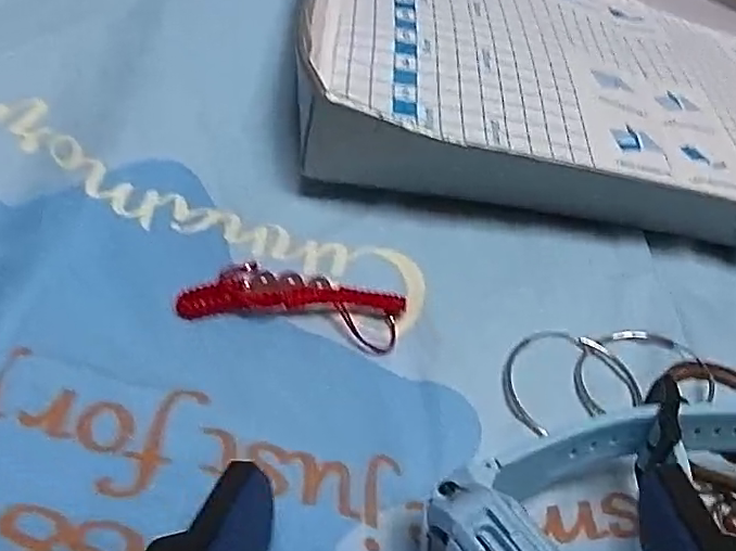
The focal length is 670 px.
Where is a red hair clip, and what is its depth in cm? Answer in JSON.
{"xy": [245, 284], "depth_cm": 18.6}
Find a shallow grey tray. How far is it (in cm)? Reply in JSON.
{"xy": [347, 146], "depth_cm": 21.8}
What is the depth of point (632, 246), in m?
0.262
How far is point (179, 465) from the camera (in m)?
0.134
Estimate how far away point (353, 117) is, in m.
0.212
